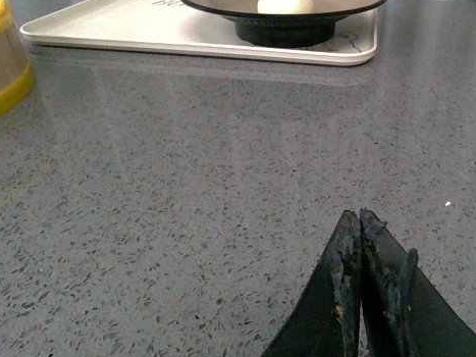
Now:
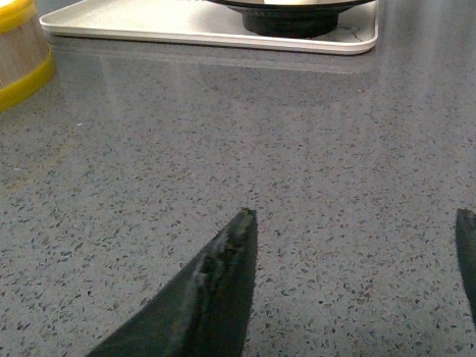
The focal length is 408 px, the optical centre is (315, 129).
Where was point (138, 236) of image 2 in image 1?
[111, 282]
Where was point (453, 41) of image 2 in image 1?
[455, 50]
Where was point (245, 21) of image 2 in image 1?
[237, 30]
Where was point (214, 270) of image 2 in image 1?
on the gripper
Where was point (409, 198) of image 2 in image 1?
[412, 234]
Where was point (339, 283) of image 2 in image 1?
hidden
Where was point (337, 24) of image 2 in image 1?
[334, 33]
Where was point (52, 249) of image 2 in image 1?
[12, 300]
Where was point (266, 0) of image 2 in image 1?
[259, 8]
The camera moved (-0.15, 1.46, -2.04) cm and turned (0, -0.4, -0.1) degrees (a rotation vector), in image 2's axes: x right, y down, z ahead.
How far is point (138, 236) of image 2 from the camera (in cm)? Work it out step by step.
Same point in image 1: (111, 282)
Lens distortion: small
With the camera's turn undone = (111, 282) rotated by (0, 0.4, 0.1) degrees = (114, 281)
Shift in y = 281 - 236 = 45 px
Pixels from centre = 281 - 129 = 152 px
Depth = (focal length * move down - pixels from centre * move ahead) / shift = (408 * 1.46 - 152 * (-2.04)) / 45 = (595.68 - (-310.08)) / 45 = 905.76 / 45 = 20.1 cm
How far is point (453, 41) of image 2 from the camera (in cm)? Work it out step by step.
Same point in image 1: (455, 50)
Lens distortion: small
With the camera's turn undone = (455, 50) rotated by (0, 0.4, 0.1) degrees = (458, 50)
Shift in y = 50 - 41 = 9 px, too small to triangulate
Depth ~ 45.8 cm
